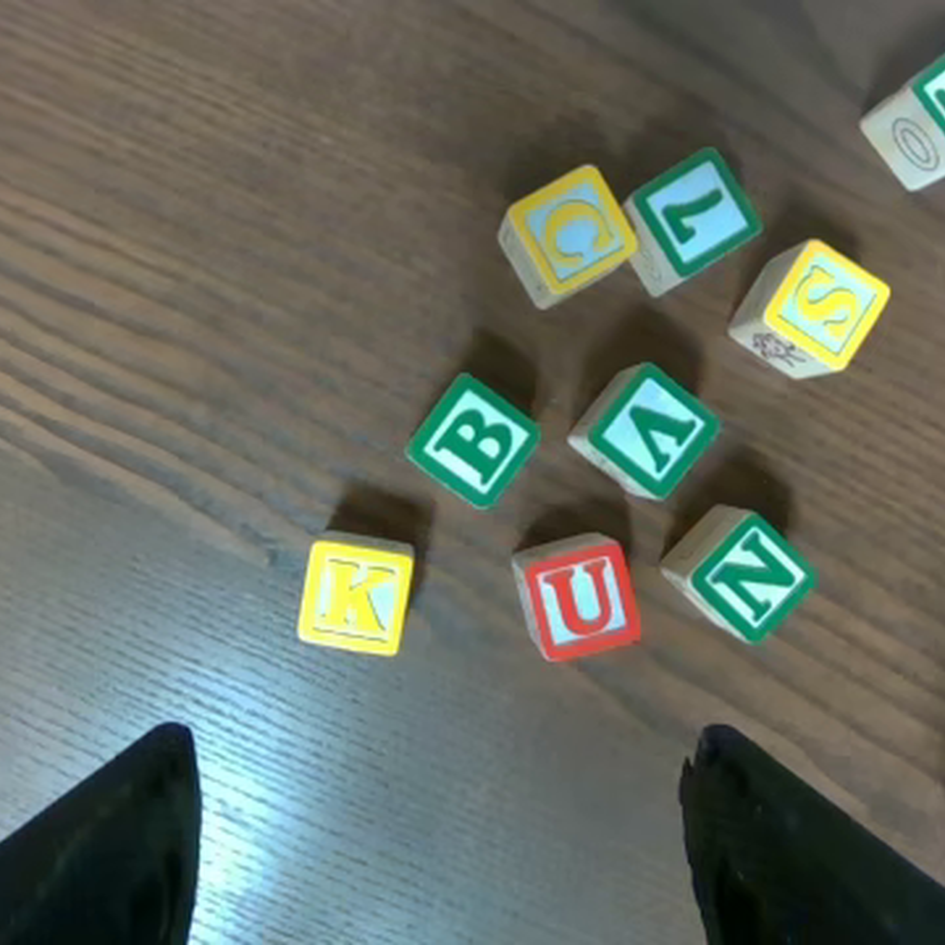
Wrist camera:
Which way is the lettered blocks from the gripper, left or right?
right
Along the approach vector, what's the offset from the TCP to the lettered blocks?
139 millimeters
